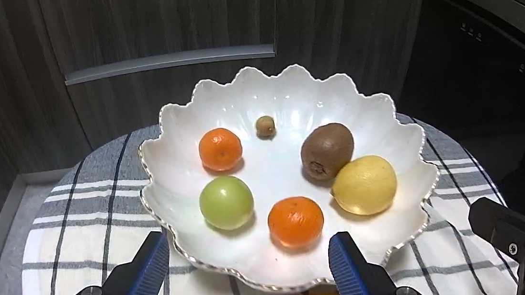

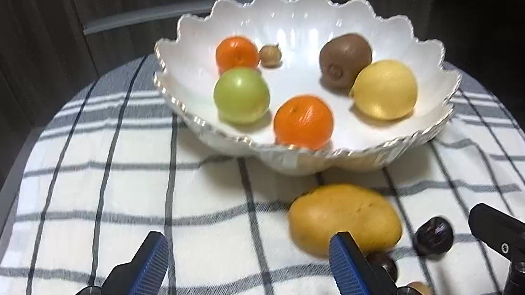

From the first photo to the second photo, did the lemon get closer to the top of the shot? yes
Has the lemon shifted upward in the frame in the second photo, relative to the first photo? yes
